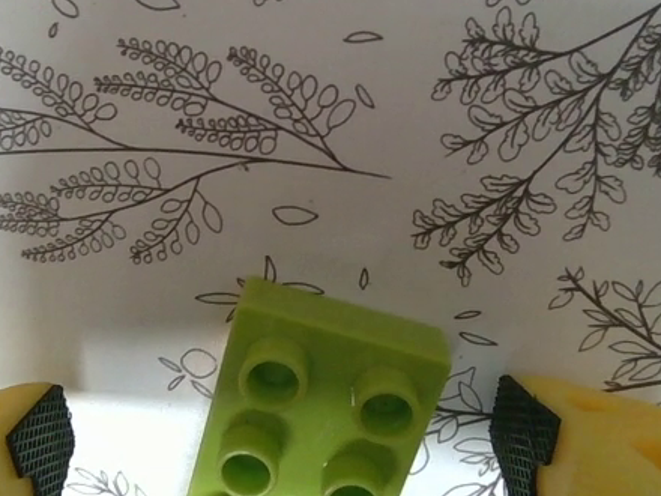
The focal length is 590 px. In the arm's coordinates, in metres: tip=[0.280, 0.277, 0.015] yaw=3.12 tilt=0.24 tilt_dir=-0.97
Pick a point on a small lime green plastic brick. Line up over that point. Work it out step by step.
Small lime green plastic brick: pixel (328, 385)
Going straight down, the gripper lands at: (282, 406)
Offset right in the image ≈ 0.008 m
Offset up in the image ≈ 0.009 m
Image right, in the arm's axes = (cos(yaw), sin(yaw)) = (cos(3.12), sin(3.12)) = (-1.000, 0.022)
Image up, in the arm's axes = (-sin(yaw), cos(yaw)) = (-0.022, -1.000)
Move = offset right × image right + offset up × image up = 0.008 × (-1.000, 0.022) + 0.009 × (-0.022, -1.000) = (-0.008, -0.009) m
New position = tip + move = (0.280, 0.277) + (-0.008, -0.009) = (0.272, 0.268) m
Distance to move = √((-0.008)² + (-0.009)²) = 0.012 m
Lined up already (within 0.02 m)? 0.012 < 0.02, so yes
